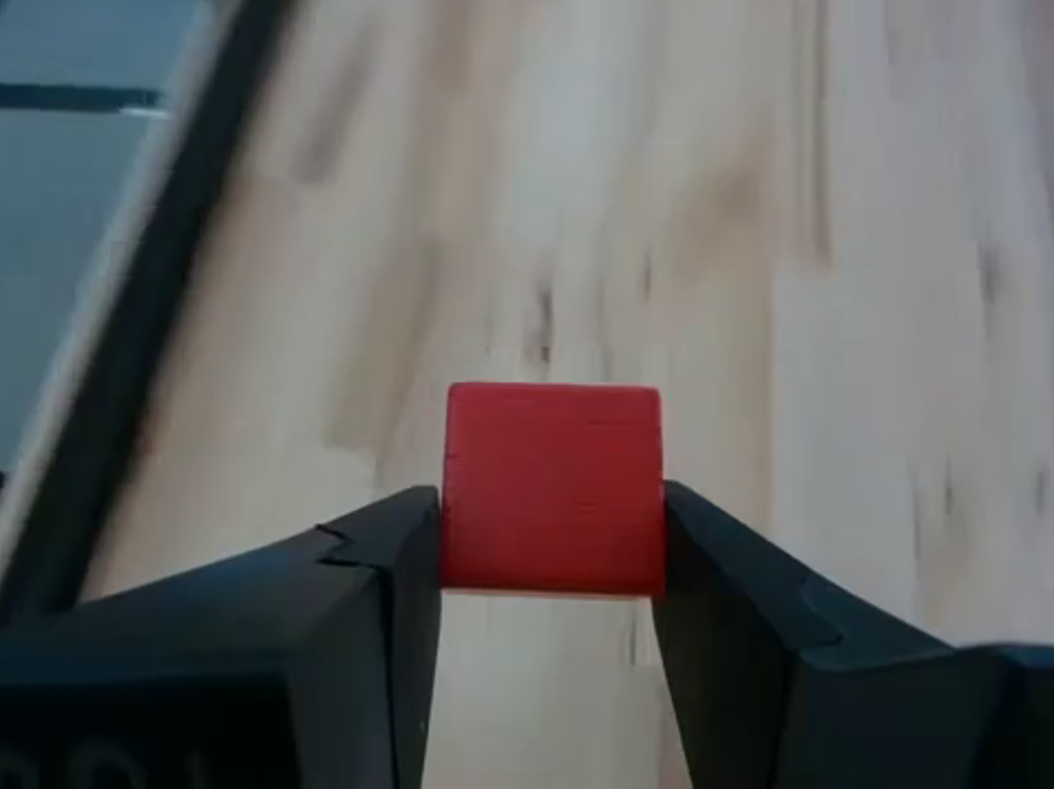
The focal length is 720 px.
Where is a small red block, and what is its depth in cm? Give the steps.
Location: (555, 509)
Edges: (445, 485), (661, 491)
Span in the image = sqrt((661 - 445)**2 + (491 - 485)**2) = 216 px
True span ~ 3.0 cm
Depth = focal length * true span / span in the image = 720 * 3.0 / 216 = 10.0 cm
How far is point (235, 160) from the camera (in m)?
0.311
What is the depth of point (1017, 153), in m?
0.261
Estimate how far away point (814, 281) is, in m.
0.253
